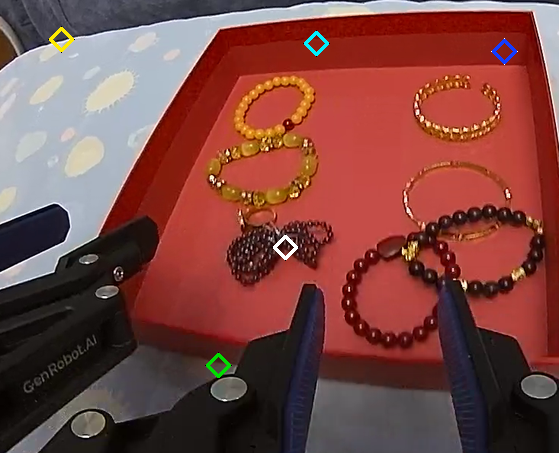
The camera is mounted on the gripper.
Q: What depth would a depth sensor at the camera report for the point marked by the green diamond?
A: Roughly 24.2 cm.
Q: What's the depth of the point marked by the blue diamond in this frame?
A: Roughly 29.0 cm.
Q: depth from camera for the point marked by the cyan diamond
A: Roughly 33.6 cm.
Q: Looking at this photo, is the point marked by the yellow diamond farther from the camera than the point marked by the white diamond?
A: Yes.
